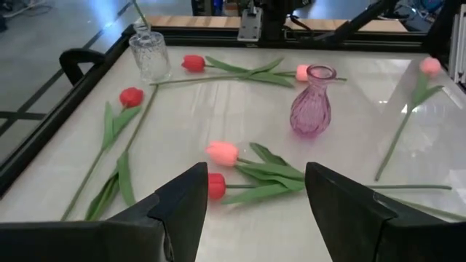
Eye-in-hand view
Prompt: Should the gripper move down or up in the image if it needs to back off from the red tulip located at <215, 185>?
Response: Up.

Prompt: In this photo, is the gripper on the right or the left side of the pink tulip located at <221, 152>?
Response: Right.

Prompt: Tell me: which way should the gripper move sideways to avoid the red tulip located at <215, 185>, left or right?
Response: Right.

